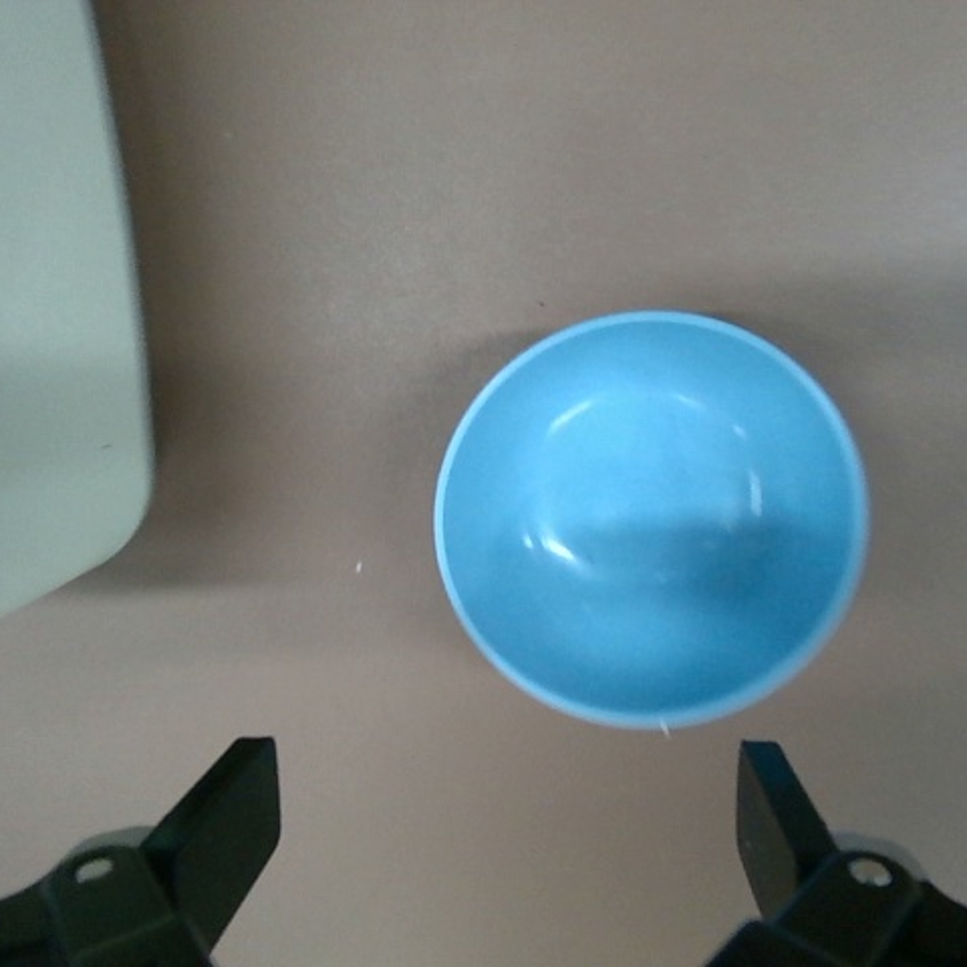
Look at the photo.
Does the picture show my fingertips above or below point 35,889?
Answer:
above
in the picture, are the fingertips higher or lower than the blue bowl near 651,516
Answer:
lower
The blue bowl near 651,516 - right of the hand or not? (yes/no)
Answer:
yes
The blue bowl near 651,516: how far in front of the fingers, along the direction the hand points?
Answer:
12.1 cm
